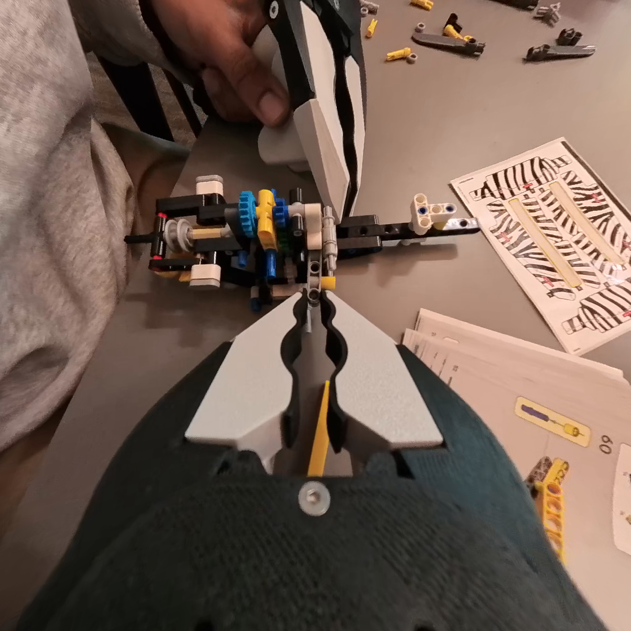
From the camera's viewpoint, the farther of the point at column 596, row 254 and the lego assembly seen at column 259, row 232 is the point at column 596, row 254.
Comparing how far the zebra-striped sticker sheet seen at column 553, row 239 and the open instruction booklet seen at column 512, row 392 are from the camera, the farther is the zebra-striped sticker sheet.
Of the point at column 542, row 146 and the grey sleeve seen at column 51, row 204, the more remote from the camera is the point at column 542, row 146.
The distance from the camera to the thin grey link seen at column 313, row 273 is 14.6cm.
